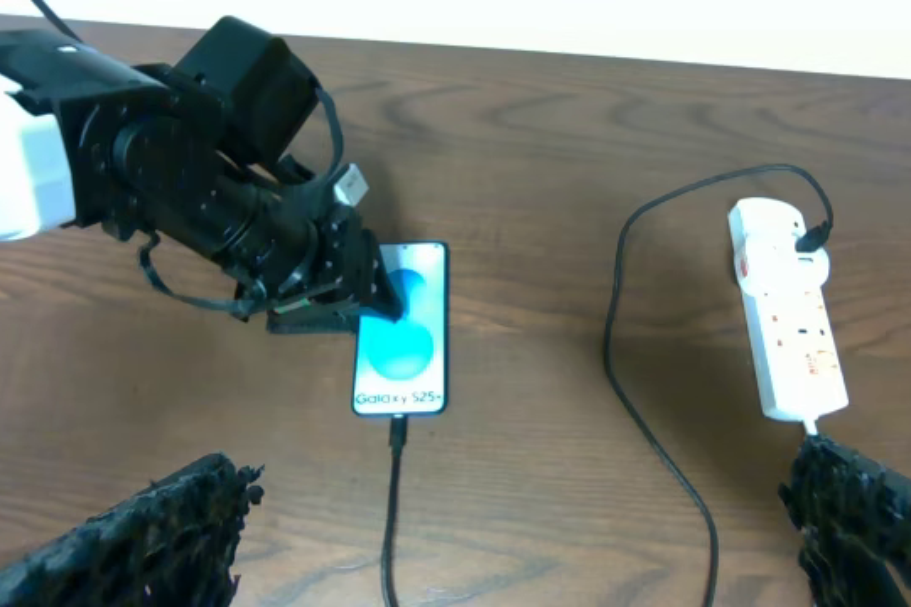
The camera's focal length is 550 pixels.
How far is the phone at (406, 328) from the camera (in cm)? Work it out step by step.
Physical size ≈ 7.5 cm
Endpoints: (358, 328), (446, 328)
Size in the image = 446 - 358 = 88 px
Depth = focal length · physical size / size in the image = 550 · 7.5 / 88 = 46.9 cm
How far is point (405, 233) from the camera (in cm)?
52.2
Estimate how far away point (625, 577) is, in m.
0.395
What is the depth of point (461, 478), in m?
0.425
